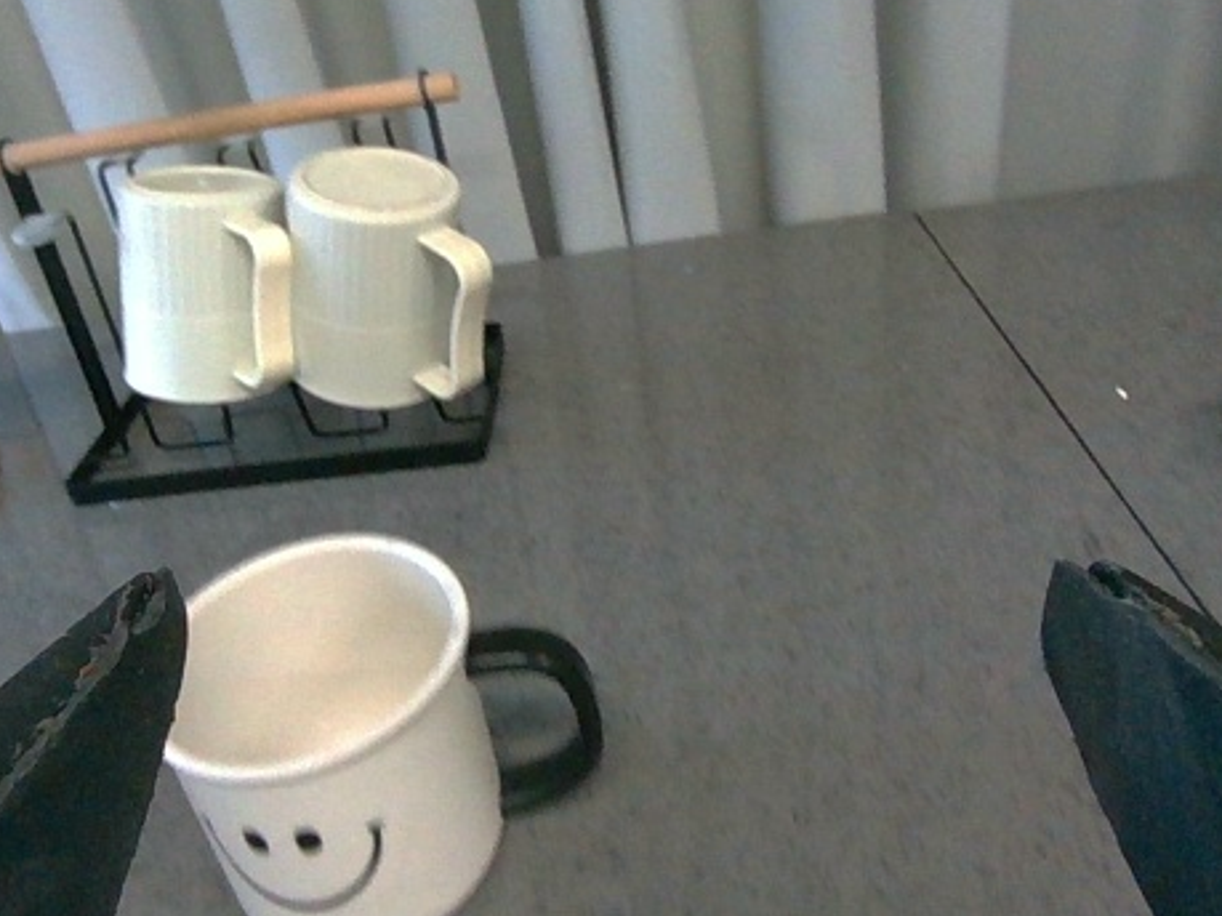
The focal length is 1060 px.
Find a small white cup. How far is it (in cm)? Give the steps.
Pixel: (390, 299)
Edges: (382, 148), (399, 406)
Apparent size = sqrt((399 - 382)^2 + (406 - 148)^2) = 259 px
Actual size ≈ 11.9 cm
Distance from the camera = focal length * actual size / apparent size = 1060 * 11.9 / 259 = 48.7 cm
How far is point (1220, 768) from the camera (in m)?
0.08
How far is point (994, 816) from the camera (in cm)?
31.0
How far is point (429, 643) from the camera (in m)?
0.33
